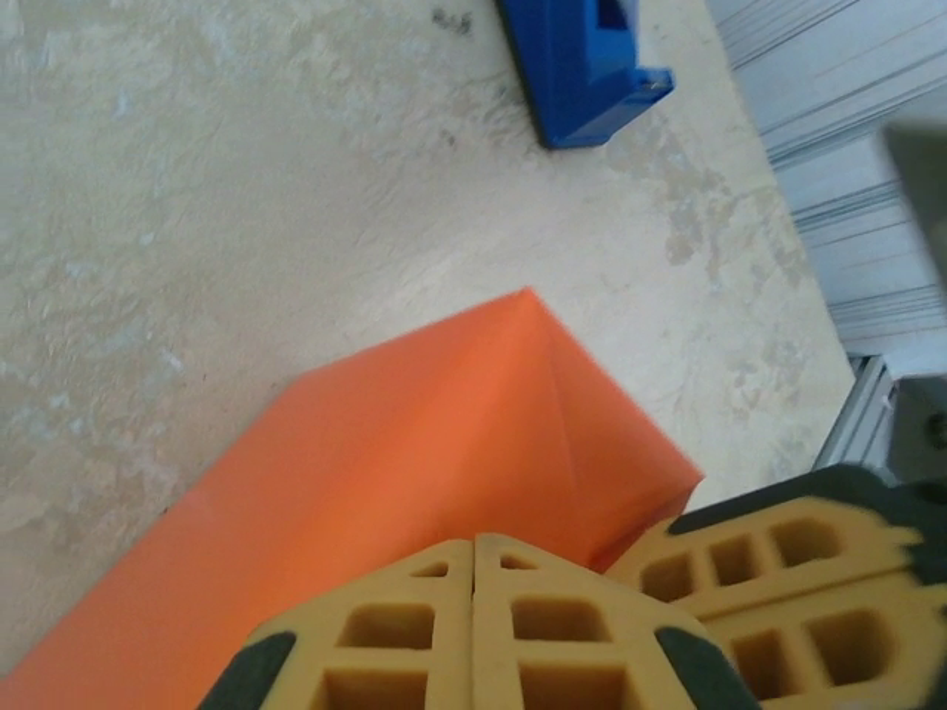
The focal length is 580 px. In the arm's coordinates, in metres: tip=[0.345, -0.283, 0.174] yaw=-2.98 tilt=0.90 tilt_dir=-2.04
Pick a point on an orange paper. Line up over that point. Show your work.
Orange paper: at (465, 428)
Spot straight below the gripper: (222, 516)
Offset right in the picture: about 0.001 m
Offset up in the picture: about 0.022 m
Picture right, in the arm's axes = (cos(yaw), sin(yaw)) = (cos(-2.98), sin(-2.98)) = (-0.987, -0.161)
Picture up, in the arm's axes = (-sin(yaw), cos(yaw)) = (0.161, -0.987)
Move = offset right * picture right + offset up * picture up = 0.001 * (-0.987, -0.161) + 0.022 * (0.161, -0.987) = (0.003, -0.022) m
Target = tip + move = (0.345, -0.283) + (0.003, -0.022) = (0.348, -0.305) m
Distance to move = sqrt(0.003^2 + (-0.022)^2) = 0.022 m
Lined up already (within 0.02 m)? 0.022 >= 0.02, so no
